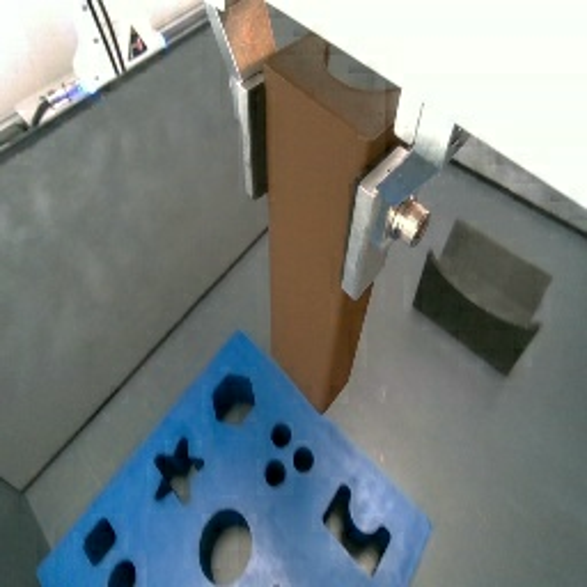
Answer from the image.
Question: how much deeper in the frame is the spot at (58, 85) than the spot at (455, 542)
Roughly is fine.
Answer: 288 mm

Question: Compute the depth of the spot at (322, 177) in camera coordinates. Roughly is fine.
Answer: 130 mm

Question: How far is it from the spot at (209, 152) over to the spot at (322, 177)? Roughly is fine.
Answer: 374 mm

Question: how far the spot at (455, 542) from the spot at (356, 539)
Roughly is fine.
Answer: 93 mm

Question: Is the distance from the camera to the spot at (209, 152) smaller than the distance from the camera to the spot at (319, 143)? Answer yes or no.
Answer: no

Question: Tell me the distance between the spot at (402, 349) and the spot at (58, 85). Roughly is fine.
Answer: 651 mm

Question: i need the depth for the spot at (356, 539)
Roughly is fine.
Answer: 320 mm

